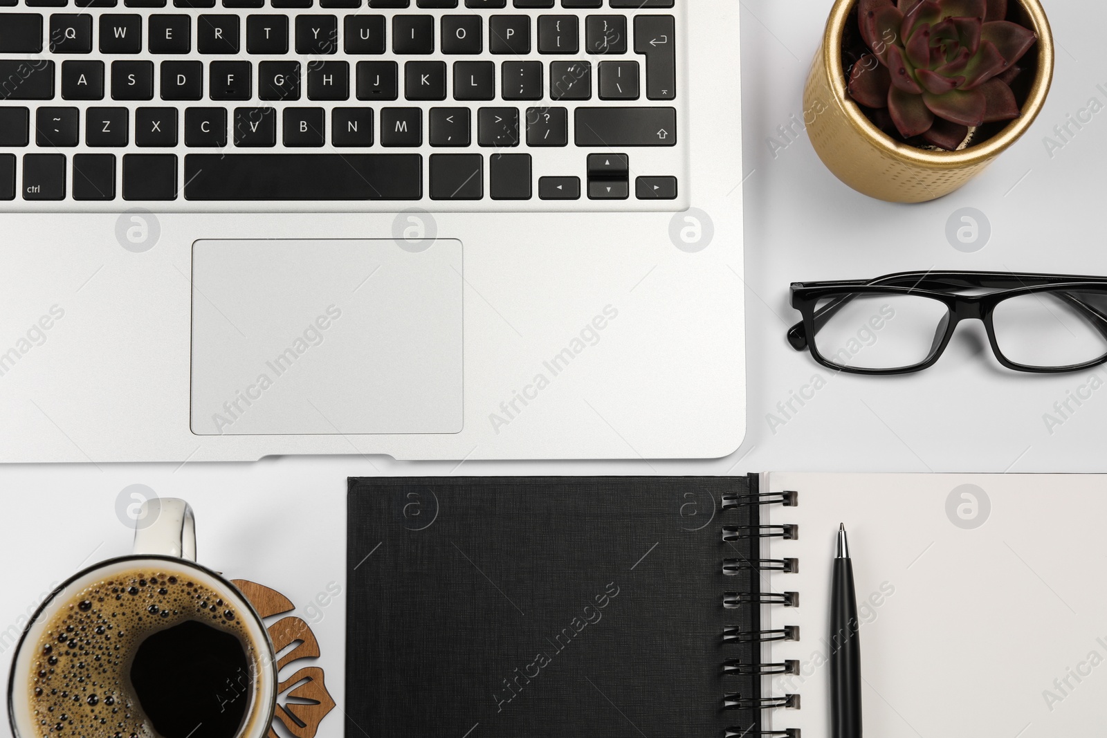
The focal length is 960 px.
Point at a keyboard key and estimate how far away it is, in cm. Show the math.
Pixel: (302, 177)
Edges: (185, 177), (422, 177)
Apparent span = 422 - 185 = 237 px
Real span ≈ 9.2 cm
Depth = focal length · real span / apparent span = 960 · 9.2 / 237 = 37.3 cm
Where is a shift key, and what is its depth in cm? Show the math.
Pixel: (625, 126)
Edges: (575, 126), (675, 126)
Apparent span = 675 - 575 = 100 px
Real span ≈ 3.9 cm
Depth = focal length · real span / apparent span = 960 · 3.9 / 100 = 37.4 cm
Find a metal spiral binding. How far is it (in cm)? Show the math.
Pixel: (760, 532)
Edges: (723, 533), (798, 531)
Apparent span = √((798 - 723)² + (533 - 531)²) = 75 px
Real span ≈ 3.0 cm
Depth = focal length · real span / apparent span = 960 · 3.0 / 75 = 38.4 cm
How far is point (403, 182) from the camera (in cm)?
37.2
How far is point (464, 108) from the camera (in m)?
0.372
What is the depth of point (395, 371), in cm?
37.5
